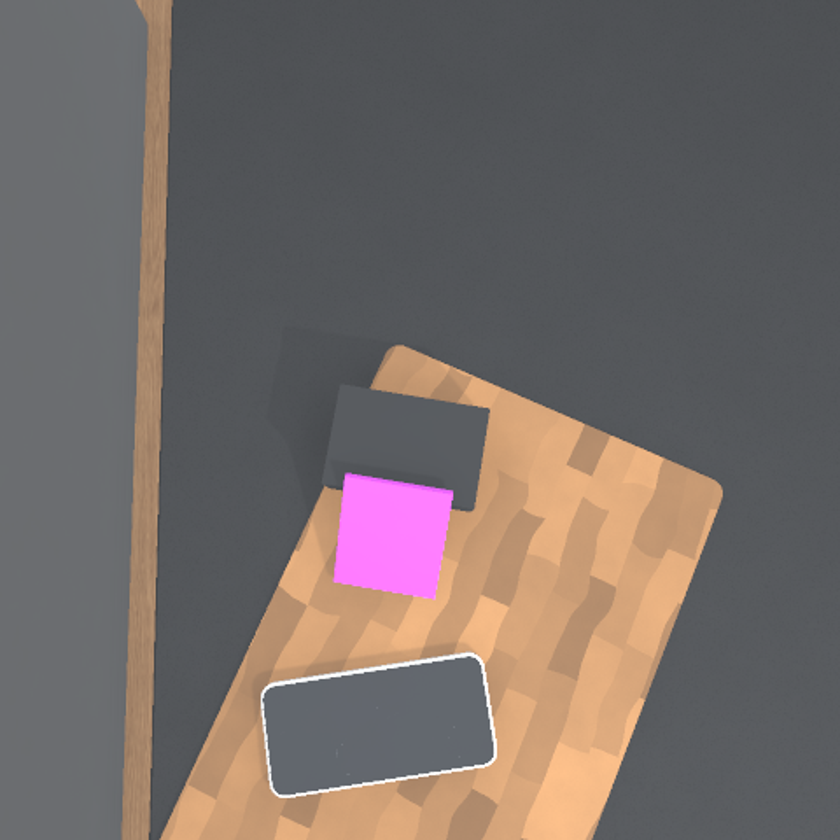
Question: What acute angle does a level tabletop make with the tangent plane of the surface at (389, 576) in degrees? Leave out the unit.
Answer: 35

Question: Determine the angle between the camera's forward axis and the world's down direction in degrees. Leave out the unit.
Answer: 10

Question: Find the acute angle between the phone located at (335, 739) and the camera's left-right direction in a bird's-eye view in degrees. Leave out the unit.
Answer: 8

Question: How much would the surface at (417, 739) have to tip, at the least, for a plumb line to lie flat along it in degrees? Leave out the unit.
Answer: 90

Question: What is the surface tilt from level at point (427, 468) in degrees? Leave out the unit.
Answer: 0

